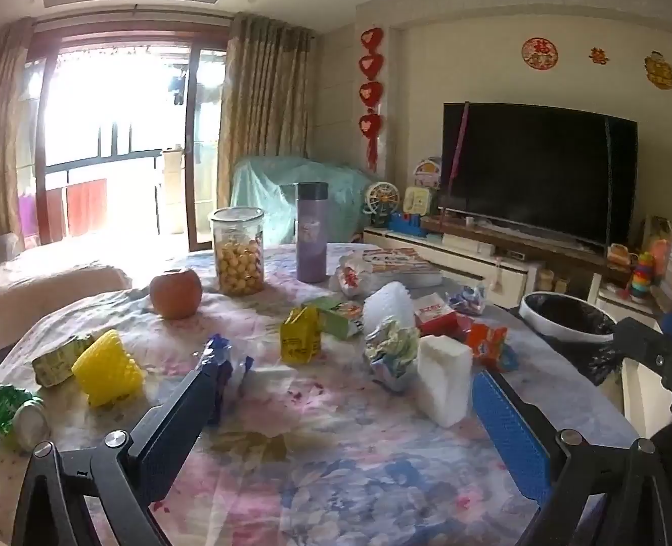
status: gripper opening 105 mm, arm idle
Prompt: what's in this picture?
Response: A gripper's two jaws reach over a cloth-covered table littered with wrappers, a fruit, a jar and a bottle, in a living room with a TV and a bright balcony door.

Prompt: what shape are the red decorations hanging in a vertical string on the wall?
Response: Hearts

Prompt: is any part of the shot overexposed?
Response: Yes, the balcony doorway on the left

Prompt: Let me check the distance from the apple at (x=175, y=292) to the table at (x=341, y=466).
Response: 37.5cm

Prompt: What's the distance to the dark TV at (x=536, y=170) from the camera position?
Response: 138.3cm

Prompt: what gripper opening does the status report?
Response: The status reports a gripper opening of 105 mm.

